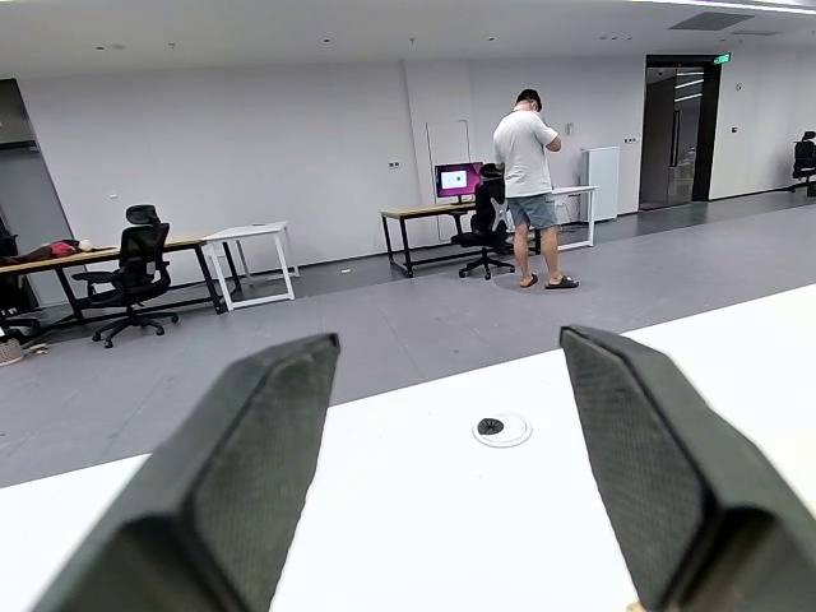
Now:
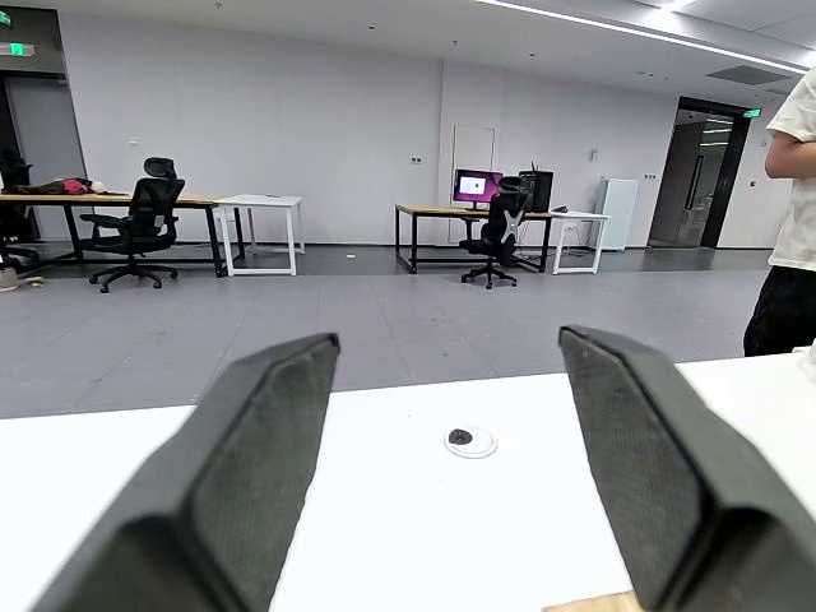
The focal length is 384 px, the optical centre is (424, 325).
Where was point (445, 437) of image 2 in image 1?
[474, 429]
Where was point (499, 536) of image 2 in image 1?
[554, 528]
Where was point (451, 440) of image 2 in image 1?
[481, 431]
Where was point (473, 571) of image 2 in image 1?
[534, 573]
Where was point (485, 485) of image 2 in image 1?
[527, 474]
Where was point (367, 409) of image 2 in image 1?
[385, 414]
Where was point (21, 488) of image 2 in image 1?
[25, 559]
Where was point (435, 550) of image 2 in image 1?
[486, 555]
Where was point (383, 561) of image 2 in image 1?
[429, 578]
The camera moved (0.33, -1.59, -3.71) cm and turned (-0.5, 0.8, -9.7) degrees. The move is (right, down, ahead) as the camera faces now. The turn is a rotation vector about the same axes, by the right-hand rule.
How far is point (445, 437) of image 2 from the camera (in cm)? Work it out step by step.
Match in image 1: (474, 429)
Lens distortion: small
Without the rotation = (474, 429) rotated by (0.5, -0.8, 9.7) degrees = (451, 432)
Parallax in x = 451 - 445 = 6 px, too small to triangulate
Estimated depth ≈ 46.1 cm
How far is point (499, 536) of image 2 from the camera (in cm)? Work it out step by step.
Match in image 1: (554, 528)
Lens distortion: small
Without the rotation = (554, 528) rotated by (0.5, -0.8, 9.7) degrees = (512, 541)
Parallax in x = 512 - 499 = 13 px
Pixels from centre = 512 - 424 = 88 px
Depth = (focal length · move right - pixels from centre · move ahead) / parallax = (384 · 0.33 - 88 · (-3.71)) / 13 = (126.72 - (-326.48)) / 13 = 453.2 / 13 = 34.9 cm
